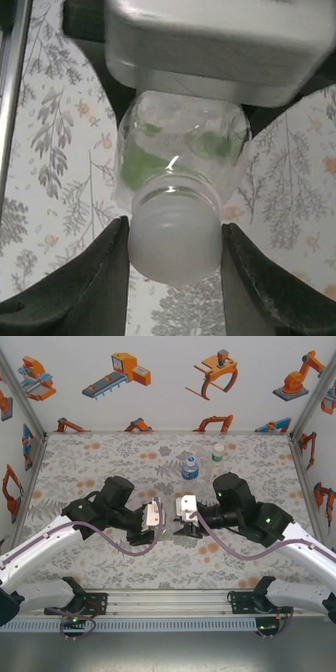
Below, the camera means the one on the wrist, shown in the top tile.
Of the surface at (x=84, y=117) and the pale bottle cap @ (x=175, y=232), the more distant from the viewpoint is the surface at (x=84, y=117).
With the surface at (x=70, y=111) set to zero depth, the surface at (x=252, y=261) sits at -0.324 m.
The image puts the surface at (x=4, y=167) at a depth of 0.403 m.
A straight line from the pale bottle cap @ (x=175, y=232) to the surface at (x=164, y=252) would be 0.009 m long.
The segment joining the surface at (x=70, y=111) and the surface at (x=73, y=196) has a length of 0.085 m.
